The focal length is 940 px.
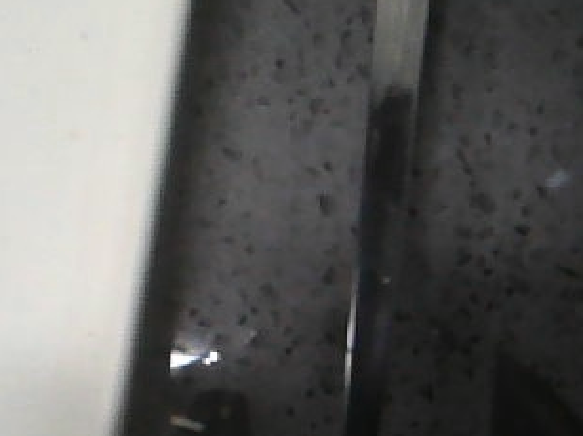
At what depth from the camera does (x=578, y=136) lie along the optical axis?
0.145m

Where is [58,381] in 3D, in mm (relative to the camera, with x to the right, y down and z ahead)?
(-36, 25, 150)

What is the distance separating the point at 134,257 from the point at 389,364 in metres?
0.043

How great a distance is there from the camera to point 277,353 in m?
0.149

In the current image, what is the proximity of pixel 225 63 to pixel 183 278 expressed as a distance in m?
0.035

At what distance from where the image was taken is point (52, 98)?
0.150 meters

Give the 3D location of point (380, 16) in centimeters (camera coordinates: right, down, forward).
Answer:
(1.4, -3.2, 14.6)

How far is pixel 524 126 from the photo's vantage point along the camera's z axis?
0.477 ft

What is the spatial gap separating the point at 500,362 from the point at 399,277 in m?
0.021

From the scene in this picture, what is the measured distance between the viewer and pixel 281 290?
14.9 cm

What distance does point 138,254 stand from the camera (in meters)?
0.145

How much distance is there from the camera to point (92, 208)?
0.491ft

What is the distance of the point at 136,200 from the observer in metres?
0.146

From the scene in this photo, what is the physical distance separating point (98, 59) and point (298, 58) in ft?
0.103

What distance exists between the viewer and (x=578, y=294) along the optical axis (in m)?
0.145

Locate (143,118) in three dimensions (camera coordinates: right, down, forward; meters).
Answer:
(-0.023, -0.015, 0.148)

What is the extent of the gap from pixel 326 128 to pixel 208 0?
0.028 meters

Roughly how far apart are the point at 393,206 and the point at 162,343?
42 mm
